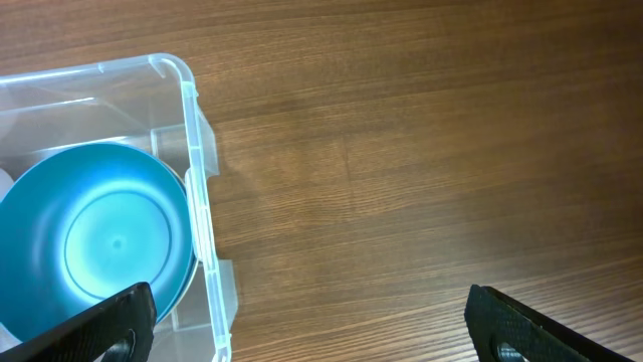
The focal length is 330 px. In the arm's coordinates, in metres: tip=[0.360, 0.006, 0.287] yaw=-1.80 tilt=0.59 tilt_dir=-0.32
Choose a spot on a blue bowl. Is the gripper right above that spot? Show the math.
Blue bowl: at (101, 236)
Where the gripper would land: (303, 247)
Gap right in the image ≈ -0.222 m
Gap up in the image ≈ 0.011 m
Image right, in the arm's axes = (cos(yaw), sin(yaw)) = (cos(-1.80), sin(-1.80)) = (-0.227, -0.974)
Image up, in the arm's axes = (-sin(yaw), cos(yaw)) = (0.974, -0.227)
Move = gap right × image right + gap up × image up = -0.222 × (-0.227, -0.974) + 0.011 × (0.974, -0.227) = (0.061, 0.214) m
Goal = tip + move = (0.360, 0.006) + (0.061, 0.214) = (0.421, 0.220) m
Length of the move = √(0.061² + 0.214²) = 0.223 m
Lined up (within 0.02 m)? 0.223 ≥ 0.02, so no
